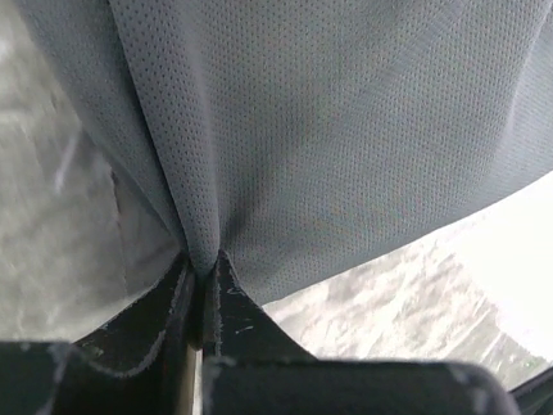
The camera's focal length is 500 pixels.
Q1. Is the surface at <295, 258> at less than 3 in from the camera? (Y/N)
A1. N.

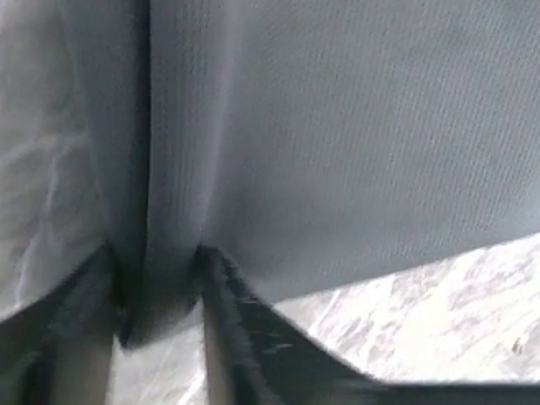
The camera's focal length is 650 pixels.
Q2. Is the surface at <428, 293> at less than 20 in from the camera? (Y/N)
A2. Y.

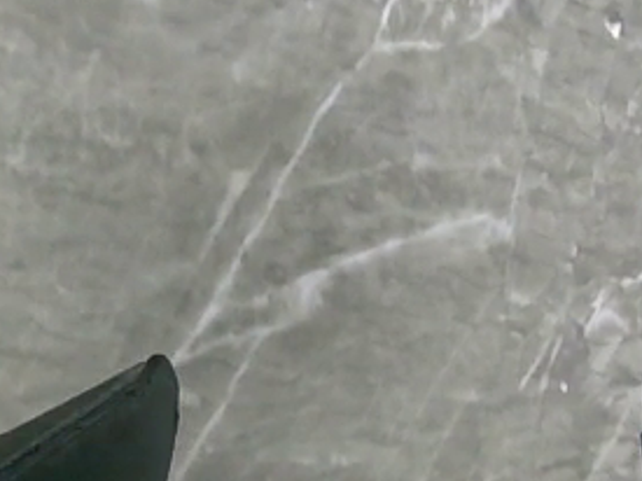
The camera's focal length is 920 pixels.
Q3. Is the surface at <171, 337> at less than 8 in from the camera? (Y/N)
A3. N.

